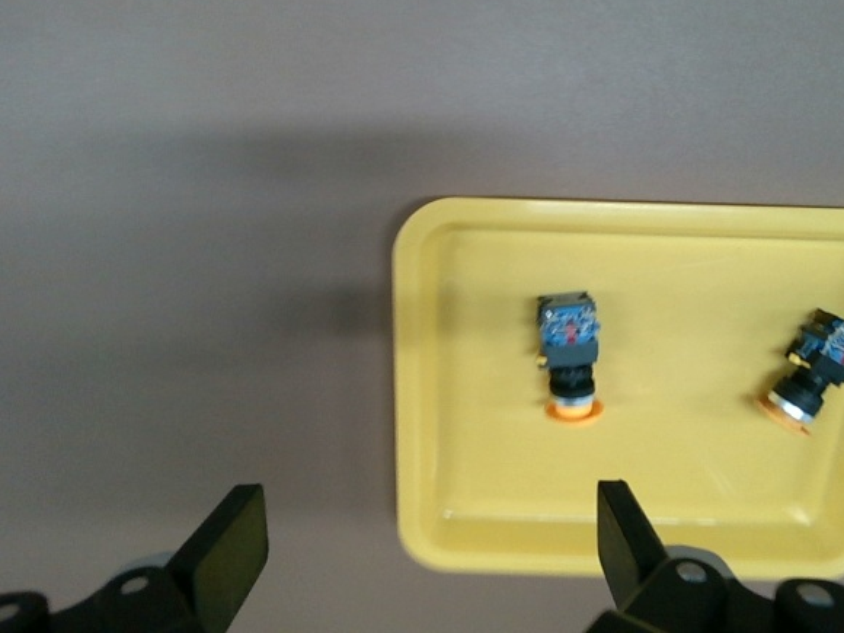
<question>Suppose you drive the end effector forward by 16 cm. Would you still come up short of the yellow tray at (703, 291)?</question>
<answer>yes</answer>
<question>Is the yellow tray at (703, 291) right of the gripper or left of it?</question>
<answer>right</answer>
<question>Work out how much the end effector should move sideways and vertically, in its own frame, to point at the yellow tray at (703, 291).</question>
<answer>right 16.4 cm, up 3.3 cm</answer>
